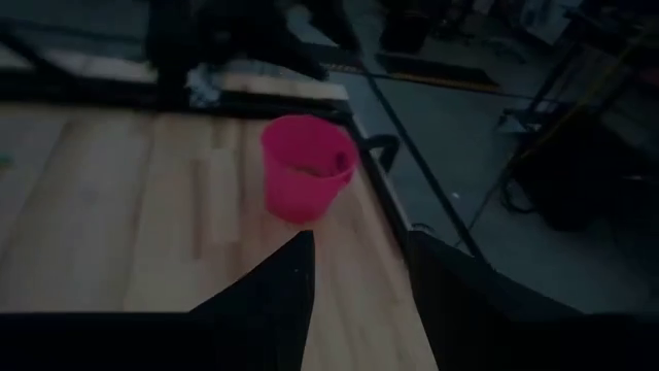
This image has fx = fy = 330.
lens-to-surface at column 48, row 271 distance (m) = 0.38
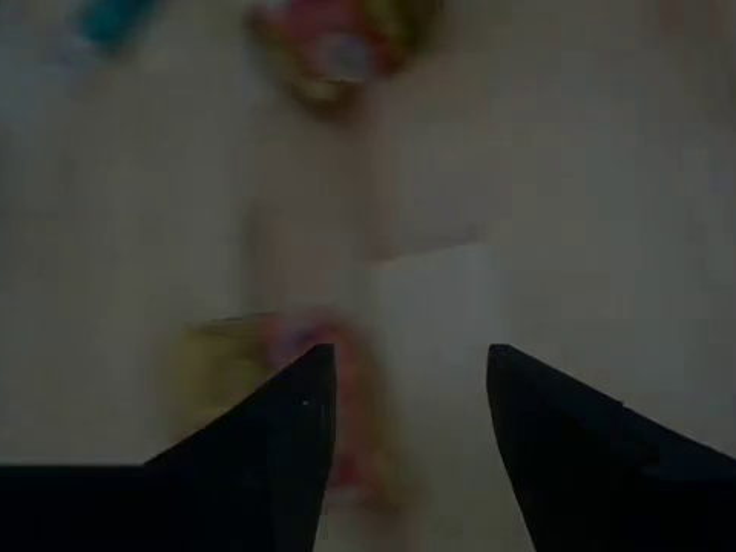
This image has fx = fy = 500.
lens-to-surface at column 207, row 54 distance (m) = 0.23
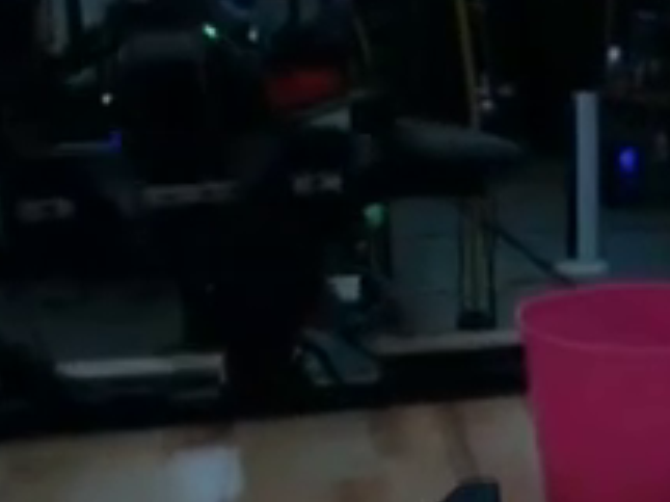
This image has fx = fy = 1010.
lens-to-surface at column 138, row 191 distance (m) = 0.59
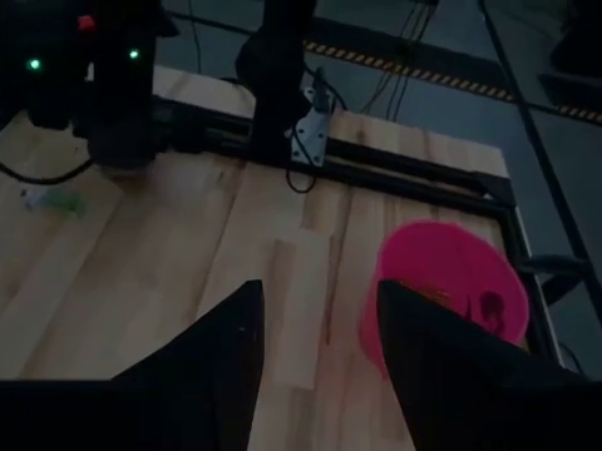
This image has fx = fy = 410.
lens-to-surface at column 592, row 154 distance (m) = 2.46
